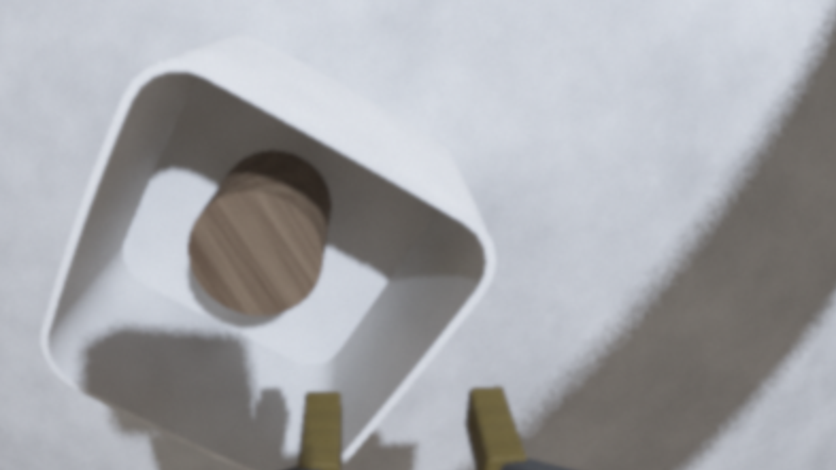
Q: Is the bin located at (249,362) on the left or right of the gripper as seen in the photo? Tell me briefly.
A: Should be left.
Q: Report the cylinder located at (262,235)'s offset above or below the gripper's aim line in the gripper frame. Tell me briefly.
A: Estimate: 0.020 m up.
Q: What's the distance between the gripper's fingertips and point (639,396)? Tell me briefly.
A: Roughly 0.193 m.
